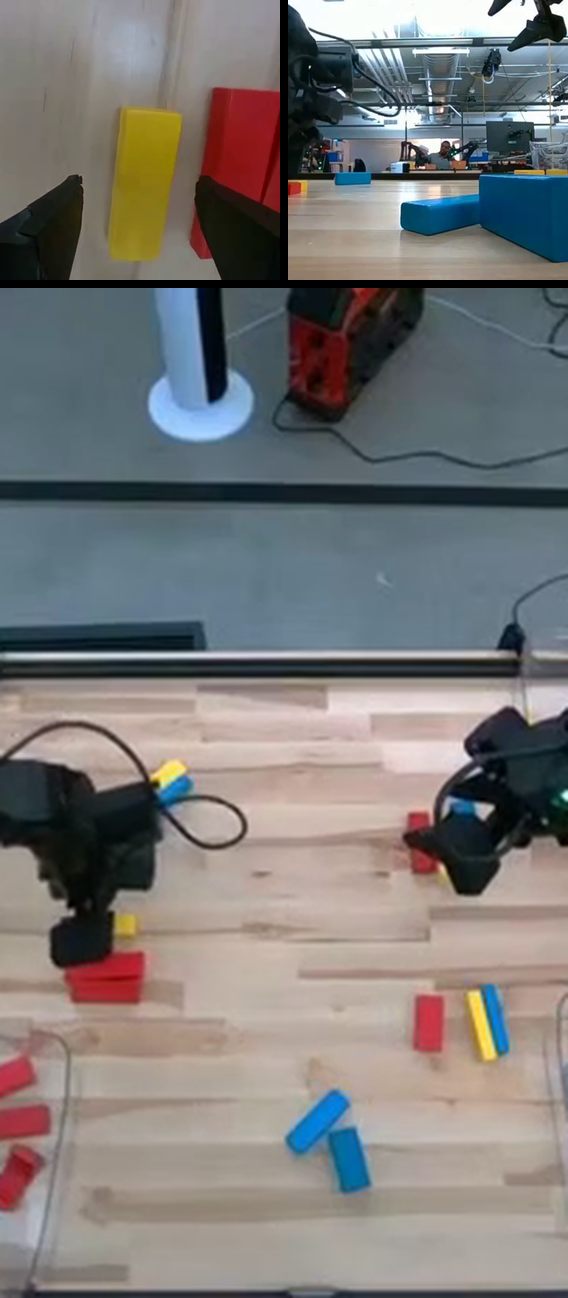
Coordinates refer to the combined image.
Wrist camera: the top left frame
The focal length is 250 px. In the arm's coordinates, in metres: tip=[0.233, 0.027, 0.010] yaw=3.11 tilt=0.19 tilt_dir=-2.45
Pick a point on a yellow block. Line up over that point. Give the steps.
Yellow block: at (144, 183)
Spot straight below the gripper: (137, 181)
Offset right in the image ≈ 0.003 m
Offset up in the image ≈ -0.001 m
Image right, in the arm's axes = (cos(yaw), sin(yaw)) = (cos(3.11), sin(3.11)) = (-1.000, 0.032)
Image up, in the arm's axes = (-sin(yaw), cos(yaw)) = (-0.032, -1.000)
Move = offset right × image right + offset up × image up = 0.003 × (-1.000, 0.032) + (-0.001) × (-0.032, -1.000) = (-0.003, 0.001) m
Goal = tip + move = (0.233, 0.027) + (-0.003, 0.001) = (0.230, 0.028) m
Distance to move = √((-0.003)² + 0.001²) = 0.003 m
Lined up before moving (within 0.02 m)? 0.003 < 0.02, so yes
